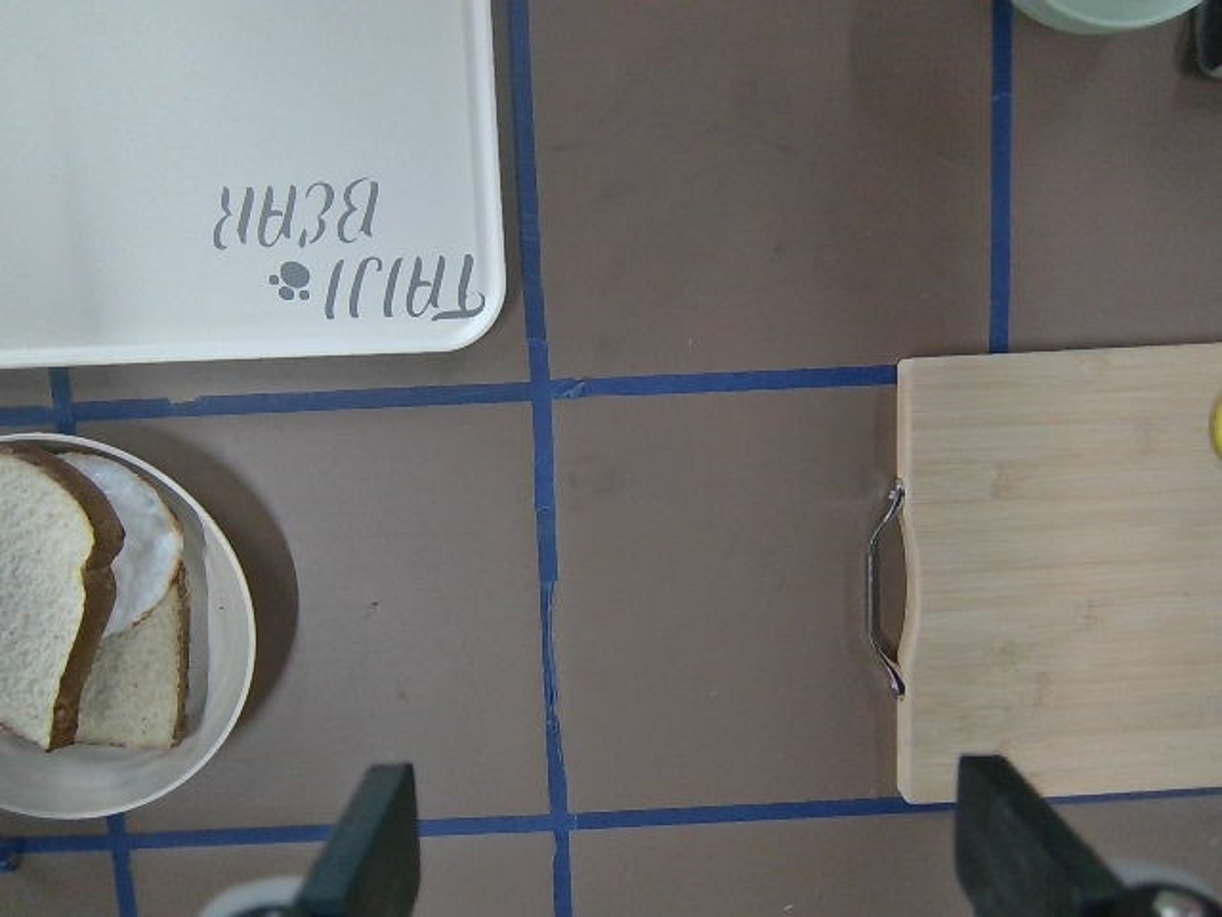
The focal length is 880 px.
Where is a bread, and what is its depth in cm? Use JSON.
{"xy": [62, 533], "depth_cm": 41.8}
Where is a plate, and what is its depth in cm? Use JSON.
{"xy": [79, 782], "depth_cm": 47.5}
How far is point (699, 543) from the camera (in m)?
0.469
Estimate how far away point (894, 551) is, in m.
0.470
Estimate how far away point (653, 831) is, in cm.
49.3
